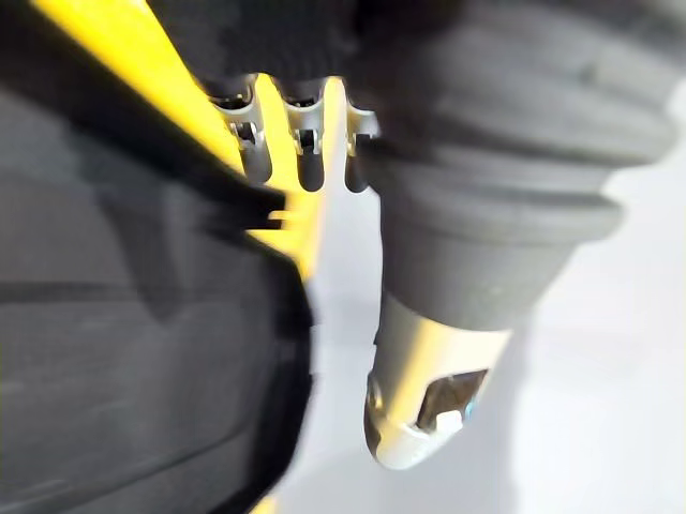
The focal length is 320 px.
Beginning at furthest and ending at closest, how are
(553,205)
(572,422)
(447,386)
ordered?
(572,422) → (447,386) → (553,205)

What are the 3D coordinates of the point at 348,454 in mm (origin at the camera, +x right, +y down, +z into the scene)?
(-6, 300, 516)

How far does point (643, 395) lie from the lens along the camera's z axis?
1.588 feet

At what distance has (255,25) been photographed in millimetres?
65

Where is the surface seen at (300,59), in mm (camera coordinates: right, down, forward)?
(-11, -45, 71)

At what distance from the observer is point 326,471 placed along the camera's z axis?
514 mm

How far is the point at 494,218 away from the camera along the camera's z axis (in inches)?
2.74

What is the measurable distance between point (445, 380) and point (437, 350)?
0.068 ft

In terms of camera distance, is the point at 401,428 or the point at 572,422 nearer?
the point at 401,428

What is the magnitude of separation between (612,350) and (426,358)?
0.54 meters

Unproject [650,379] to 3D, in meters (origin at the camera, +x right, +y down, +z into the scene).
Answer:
(0.448, 0.171, 0.486)

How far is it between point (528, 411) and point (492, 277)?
1.738ft

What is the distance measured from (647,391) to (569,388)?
0.361 feet

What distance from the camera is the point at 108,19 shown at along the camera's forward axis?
214 mm

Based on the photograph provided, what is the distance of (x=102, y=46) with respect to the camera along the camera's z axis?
8.55 inches

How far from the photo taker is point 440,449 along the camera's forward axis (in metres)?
0.51

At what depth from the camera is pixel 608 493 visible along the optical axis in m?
0.47

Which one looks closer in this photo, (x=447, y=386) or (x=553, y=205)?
(x=553, y=205)

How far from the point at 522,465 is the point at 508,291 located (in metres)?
0.54

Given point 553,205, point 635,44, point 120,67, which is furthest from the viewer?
point 120,67

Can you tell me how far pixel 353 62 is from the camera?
0.212 ft

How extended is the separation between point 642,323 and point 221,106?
0.64 m

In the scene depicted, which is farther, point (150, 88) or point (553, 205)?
point (150, 88)
